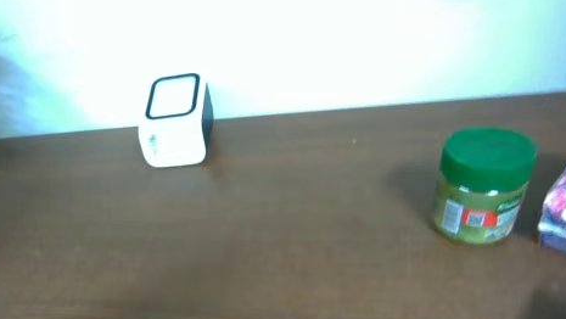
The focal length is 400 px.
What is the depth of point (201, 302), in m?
0.357
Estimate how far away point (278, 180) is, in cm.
48.1
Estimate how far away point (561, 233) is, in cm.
31.1
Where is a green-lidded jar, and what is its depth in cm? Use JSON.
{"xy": [489, 154], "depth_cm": 31.2}
